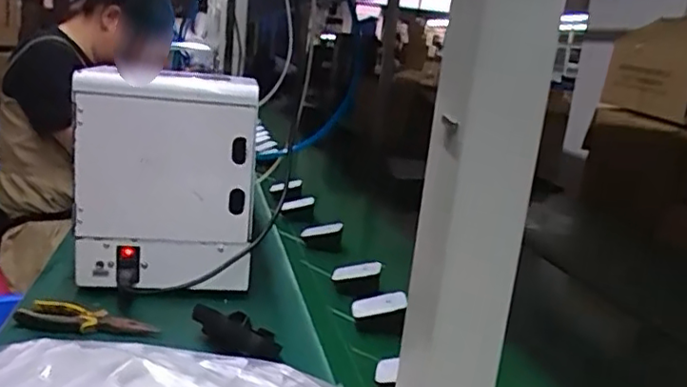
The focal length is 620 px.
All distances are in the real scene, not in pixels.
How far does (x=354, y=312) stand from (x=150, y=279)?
0.866 ft

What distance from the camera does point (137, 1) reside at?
142.5 centimetres

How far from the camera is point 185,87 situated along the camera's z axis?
0.77m

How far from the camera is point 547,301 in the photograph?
5.496 ft

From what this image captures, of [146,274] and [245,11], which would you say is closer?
[146,274]

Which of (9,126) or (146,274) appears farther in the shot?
(9,126)

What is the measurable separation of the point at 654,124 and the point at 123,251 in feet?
4.89

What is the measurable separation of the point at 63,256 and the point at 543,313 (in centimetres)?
130.1

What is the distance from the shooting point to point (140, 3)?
142.6 centimetres

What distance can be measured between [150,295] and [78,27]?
3.384 feet

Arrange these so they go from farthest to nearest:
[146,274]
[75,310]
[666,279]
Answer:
1. [666,279]
2. [146,274]
3. [75,310]

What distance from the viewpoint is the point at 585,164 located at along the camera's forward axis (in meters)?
2.73

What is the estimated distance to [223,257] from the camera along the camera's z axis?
804mm

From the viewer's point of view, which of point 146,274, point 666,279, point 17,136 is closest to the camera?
point 146,274

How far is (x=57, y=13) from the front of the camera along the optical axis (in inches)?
61.59

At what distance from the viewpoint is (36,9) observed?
1651 mm

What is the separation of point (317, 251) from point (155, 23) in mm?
693

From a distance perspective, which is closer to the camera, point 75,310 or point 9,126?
point 75,310

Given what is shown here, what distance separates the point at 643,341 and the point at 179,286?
1.18 metres

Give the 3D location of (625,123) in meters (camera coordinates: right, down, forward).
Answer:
(0.861, -0.213, 1.886)

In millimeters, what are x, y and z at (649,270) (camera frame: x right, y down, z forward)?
(785, 197, 1587)

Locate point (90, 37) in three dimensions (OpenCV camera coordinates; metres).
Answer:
(-0.628, -0.387, 1.537)

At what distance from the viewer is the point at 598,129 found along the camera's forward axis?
2.15 metres
